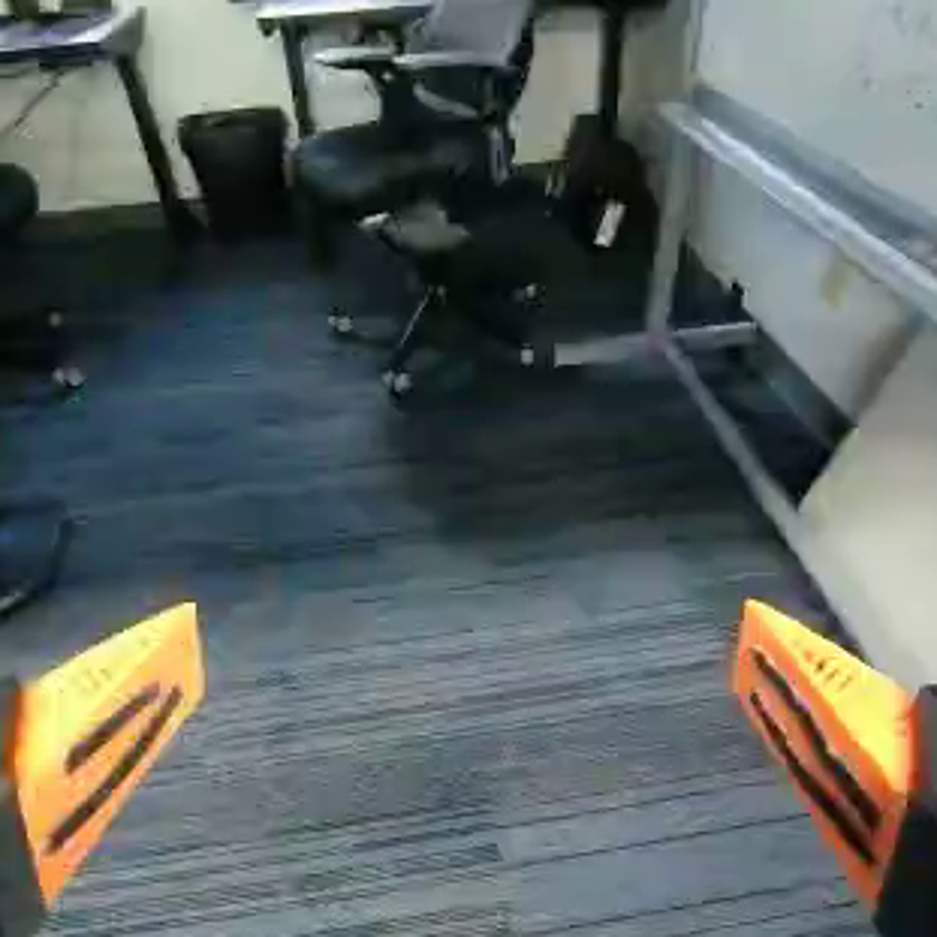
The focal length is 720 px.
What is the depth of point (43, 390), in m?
2.002
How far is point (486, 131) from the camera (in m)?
1.569
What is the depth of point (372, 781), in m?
1.115
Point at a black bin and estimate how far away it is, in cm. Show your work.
Position in the image: (233, 149)
Edge pixels: (232, 110), (237, 239)
Apparent size = √((237 - 232)² + (239 - 110)²) = 129 px
Real size ≈ 44.8 cm
Depth = focal length · real size / apparent size = 720 · 44.8 / 129 = 250.0 cm
